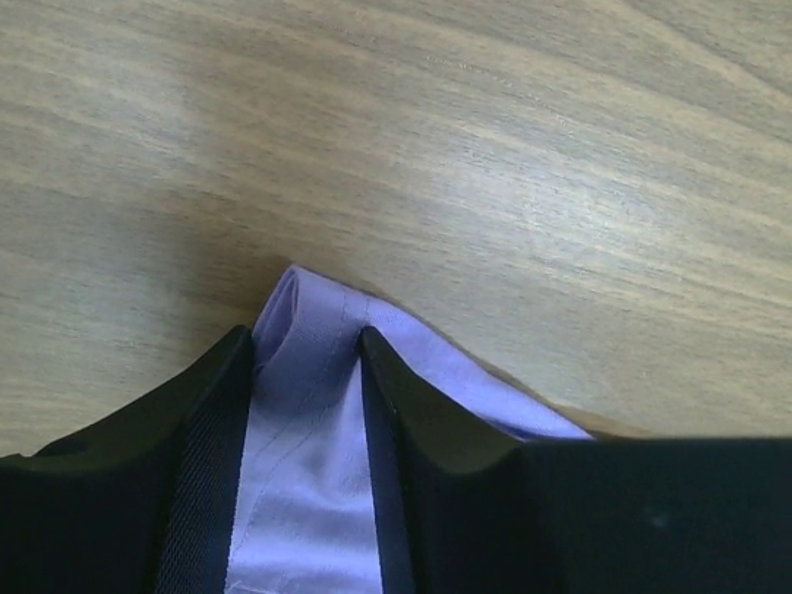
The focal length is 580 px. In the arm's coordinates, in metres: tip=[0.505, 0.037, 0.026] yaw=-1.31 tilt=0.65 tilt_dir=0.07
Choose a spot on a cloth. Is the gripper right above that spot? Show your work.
Cloth: at (302, 553)
Spot straight below the gripper: (302, 339)
Offset right in the image ≈ 0.000 m
Offset up in the image ≈ -0.067 m
Image right, in the arm's axes = (cos(yaw), sin(yaw)) = (cos(-1.31), sin(-1.31)) = (0.258, -0.966)
Image up, in the arm's axes = (-sin(yaw), cos(yaw)) = (0.966, 0.258)
Move = offset right × image right + offset up × image up = 0.000 × (0.258, -0.966) + (-0.067) × (0.966, 0.258) = (-0.065, -0.017) m
Goal = tip + move = (0.505, 0.037) + (-0.065, -0.017) = (0.440, 0.020) m
Length of the move = √((-0.065)² + (-0.017)²) = 0.067 m
Lined up (within 0.02 m)? 0.067 ≥ 0.02, so no
